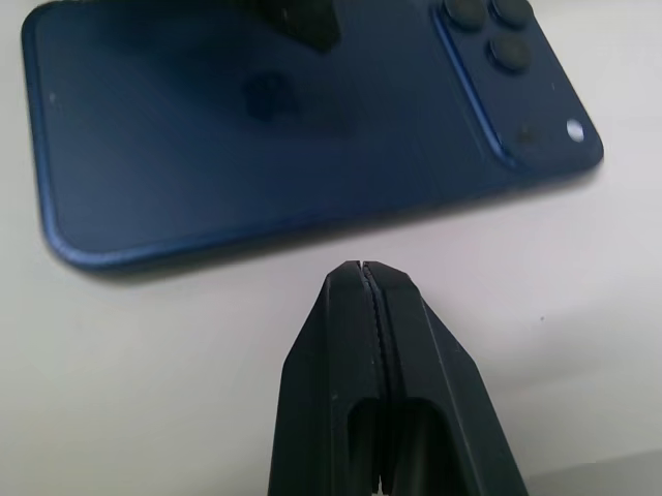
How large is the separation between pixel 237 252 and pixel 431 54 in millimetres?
100

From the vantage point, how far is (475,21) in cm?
15.2

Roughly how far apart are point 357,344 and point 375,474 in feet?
0.065

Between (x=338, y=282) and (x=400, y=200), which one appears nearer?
(x=338, y=282)

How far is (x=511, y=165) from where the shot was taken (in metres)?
0.137

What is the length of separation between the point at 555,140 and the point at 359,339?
120 millimetres

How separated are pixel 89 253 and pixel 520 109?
14.5 centimetres

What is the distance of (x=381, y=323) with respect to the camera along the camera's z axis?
2.72 inches

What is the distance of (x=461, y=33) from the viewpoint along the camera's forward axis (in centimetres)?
15.1

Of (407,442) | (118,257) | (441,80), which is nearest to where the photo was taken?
(407,442)

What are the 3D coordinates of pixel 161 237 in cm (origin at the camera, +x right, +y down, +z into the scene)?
(-4.4, -0.3, 10.8)

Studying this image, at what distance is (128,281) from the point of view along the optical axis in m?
0.111

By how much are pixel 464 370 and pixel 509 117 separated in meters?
0.111

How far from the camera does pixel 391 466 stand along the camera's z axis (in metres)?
0.062

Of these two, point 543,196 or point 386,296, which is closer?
point 386,296

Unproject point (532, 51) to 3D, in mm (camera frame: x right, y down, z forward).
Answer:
(78, -74, 153)

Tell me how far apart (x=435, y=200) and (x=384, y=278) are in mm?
60

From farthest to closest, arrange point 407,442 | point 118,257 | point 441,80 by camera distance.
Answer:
point 441,80
point 118,257
point 407,442

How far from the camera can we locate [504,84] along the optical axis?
146 mm

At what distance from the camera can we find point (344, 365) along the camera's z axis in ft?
0.200

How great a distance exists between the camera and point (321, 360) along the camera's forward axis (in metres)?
0.063

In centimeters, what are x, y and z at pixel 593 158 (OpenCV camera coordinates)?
(9.5, -3.1, 14.5)
